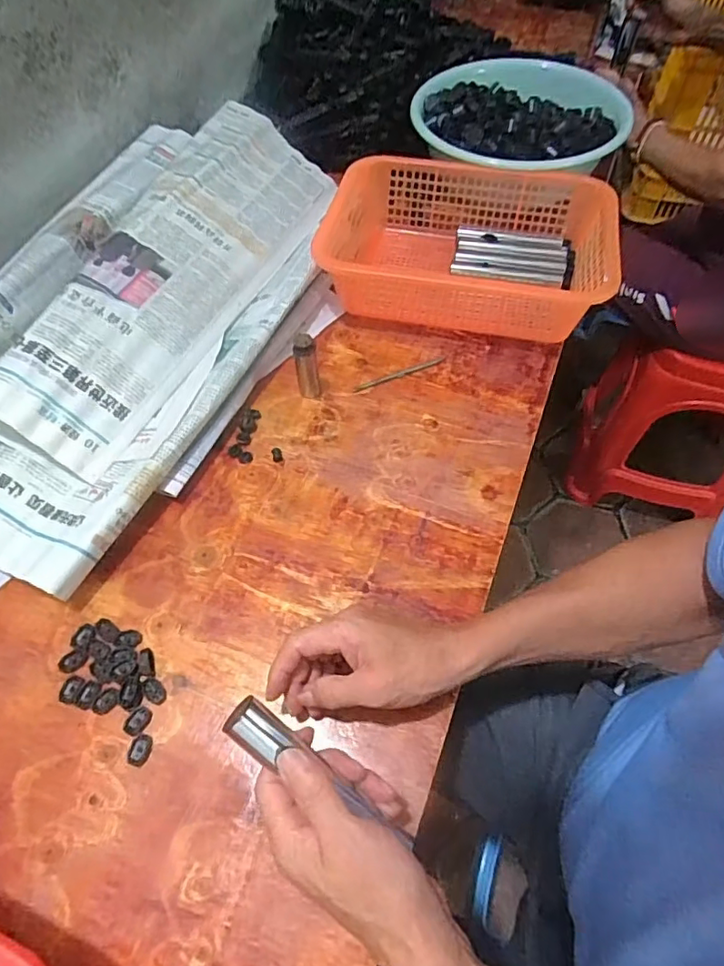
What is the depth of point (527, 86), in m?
0.745
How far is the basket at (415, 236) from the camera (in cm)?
67.8
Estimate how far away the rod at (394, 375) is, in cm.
63.9
